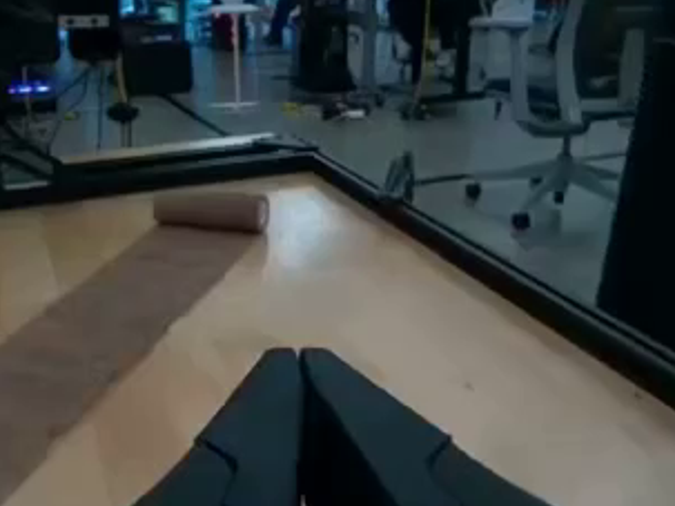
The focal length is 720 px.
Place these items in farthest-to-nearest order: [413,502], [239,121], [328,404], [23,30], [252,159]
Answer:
1. [239,121]
2. [252,159]
3. [23,30]
4. [328,404]
5. [413,502]

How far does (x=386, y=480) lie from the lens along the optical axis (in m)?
0.07

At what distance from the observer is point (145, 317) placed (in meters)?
0.49

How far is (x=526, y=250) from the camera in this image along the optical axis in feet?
8.76

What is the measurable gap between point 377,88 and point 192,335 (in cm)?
460.0

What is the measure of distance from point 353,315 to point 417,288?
0.07 metres

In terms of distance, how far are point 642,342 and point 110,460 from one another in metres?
0.31

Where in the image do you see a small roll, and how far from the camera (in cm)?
(208, 212), 64.1 cm

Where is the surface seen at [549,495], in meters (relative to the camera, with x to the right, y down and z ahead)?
(0.095, 0.112, 0.347)

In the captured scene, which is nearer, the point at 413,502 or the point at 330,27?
the point at 413,502

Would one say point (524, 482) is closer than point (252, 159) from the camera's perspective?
Yes

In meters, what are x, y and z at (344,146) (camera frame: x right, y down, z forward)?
(0.018, -0.573, 3.918)

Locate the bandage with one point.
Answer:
(27, 377)

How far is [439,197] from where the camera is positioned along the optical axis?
125.62 inches

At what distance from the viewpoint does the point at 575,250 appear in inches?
105.43

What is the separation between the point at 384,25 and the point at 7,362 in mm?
5021

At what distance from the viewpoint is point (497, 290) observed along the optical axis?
1.777 feet

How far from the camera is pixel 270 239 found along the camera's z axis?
24.63 inches

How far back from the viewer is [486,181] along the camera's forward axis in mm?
3364
